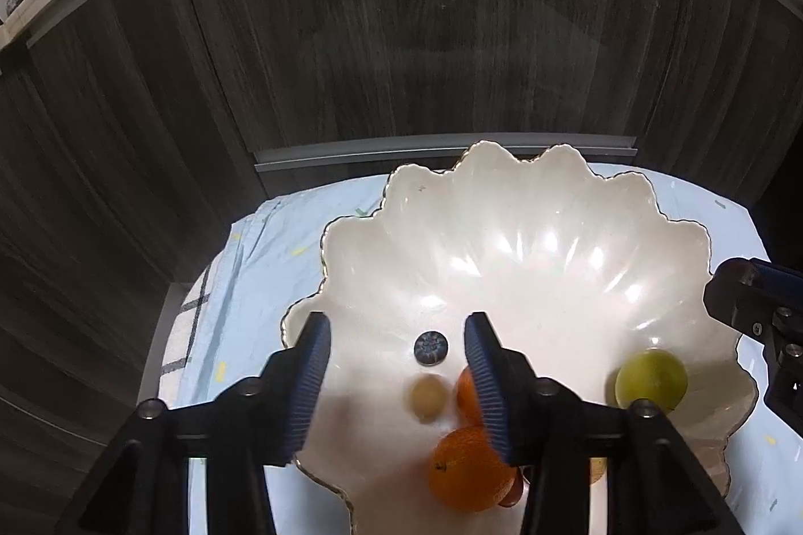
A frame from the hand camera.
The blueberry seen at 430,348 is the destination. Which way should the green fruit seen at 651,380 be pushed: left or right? left
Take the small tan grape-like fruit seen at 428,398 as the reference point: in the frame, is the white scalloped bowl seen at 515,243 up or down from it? up
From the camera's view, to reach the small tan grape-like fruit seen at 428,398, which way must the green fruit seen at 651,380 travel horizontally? left
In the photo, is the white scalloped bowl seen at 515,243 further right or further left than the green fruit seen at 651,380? left
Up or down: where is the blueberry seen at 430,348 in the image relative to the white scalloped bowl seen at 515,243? down
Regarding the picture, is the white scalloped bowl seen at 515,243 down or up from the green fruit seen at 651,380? up
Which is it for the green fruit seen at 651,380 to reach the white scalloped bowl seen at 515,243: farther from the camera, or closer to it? farther
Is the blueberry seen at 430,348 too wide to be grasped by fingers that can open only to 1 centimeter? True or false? True
